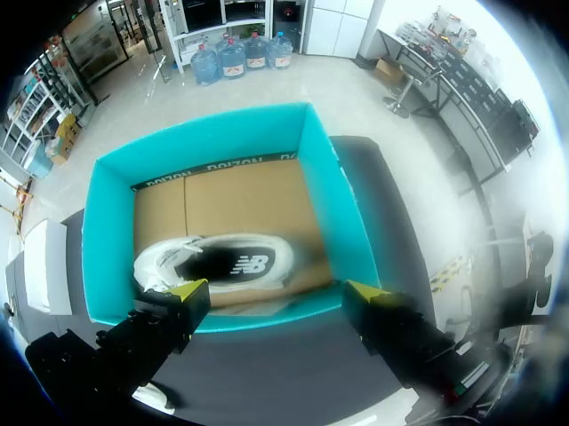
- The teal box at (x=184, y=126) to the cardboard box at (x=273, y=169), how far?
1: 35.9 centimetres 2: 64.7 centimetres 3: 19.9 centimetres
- 3: 19.9 centimetres
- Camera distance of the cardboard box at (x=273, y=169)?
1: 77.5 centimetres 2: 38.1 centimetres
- 2: 38.1 centimetres
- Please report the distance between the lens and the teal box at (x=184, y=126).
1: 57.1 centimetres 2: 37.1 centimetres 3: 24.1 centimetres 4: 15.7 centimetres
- 3: 24.1 centimetres
